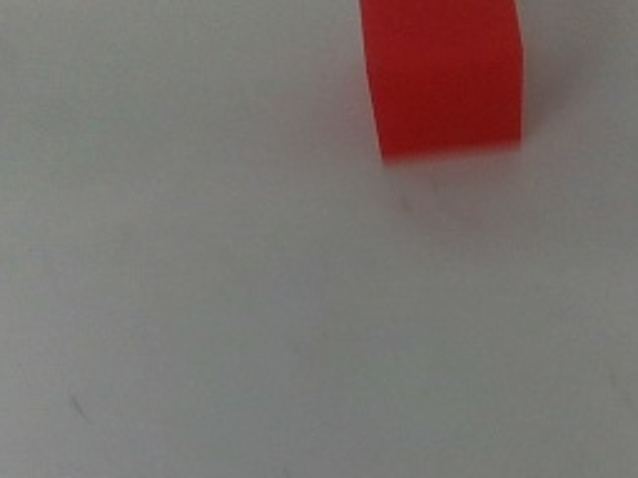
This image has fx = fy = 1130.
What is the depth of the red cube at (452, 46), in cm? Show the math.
Actual size ≈ 4.9 cm
Endpoints: (364, 58), (522, 38)
Size in the image = √((522 − 364)² + (58 − 38)²) = 159 px
Distance = focal length × actual size / size in the image = 1130 × 4.9 / 159 = 34.8 cm
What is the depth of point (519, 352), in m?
0.364
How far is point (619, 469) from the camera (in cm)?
34.7
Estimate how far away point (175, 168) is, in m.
0.401
